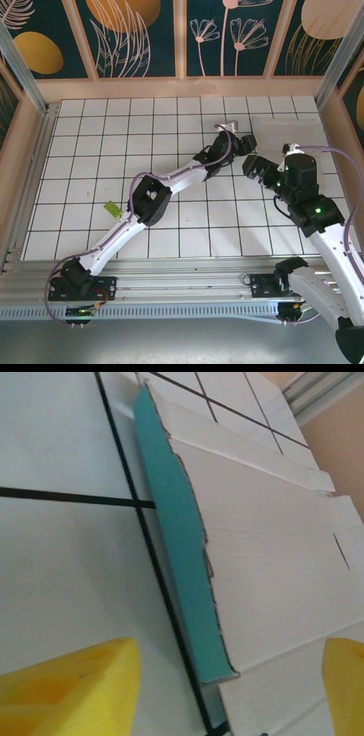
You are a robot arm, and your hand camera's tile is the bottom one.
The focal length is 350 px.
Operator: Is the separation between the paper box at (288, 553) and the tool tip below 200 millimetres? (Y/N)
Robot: Y
